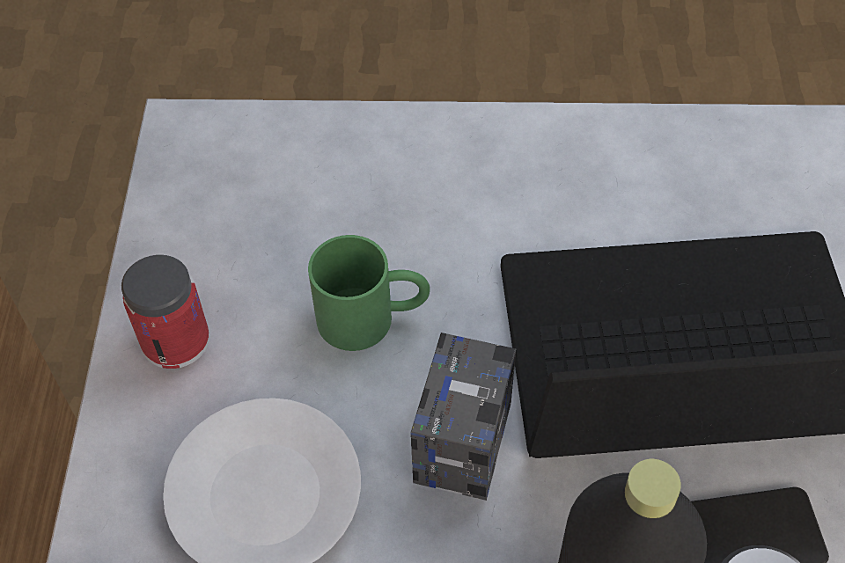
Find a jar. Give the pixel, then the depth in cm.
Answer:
(165,311), 101.3 cm

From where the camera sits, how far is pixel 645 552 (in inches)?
27.58

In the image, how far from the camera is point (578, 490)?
1014mm

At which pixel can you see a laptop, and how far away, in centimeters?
(677, 325), 109.3 centimeters

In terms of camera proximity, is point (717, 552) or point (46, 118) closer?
point (717, 552)

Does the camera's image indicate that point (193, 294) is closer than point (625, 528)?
No

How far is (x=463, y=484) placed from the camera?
995mm

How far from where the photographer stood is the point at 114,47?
267.7 centimetres

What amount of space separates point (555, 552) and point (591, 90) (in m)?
1.74

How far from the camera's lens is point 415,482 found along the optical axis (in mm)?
1017

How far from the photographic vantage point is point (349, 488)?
1.00 m

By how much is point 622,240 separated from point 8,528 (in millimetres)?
977

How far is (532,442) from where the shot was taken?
988 mm

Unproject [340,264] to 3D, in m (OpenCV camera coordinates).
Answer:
(-0.076, -0.016, 1.097)

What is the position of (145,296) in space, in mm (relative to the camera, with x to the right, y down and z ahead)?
(-237, 13, 1012)

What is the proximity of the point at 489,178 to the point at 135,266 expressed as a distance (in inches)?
14.91

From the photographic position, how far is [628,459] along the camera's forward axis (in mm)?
1030

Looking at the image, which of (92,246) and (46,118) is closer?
(92,246)

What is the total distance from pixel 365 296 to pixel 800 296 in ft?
1.35
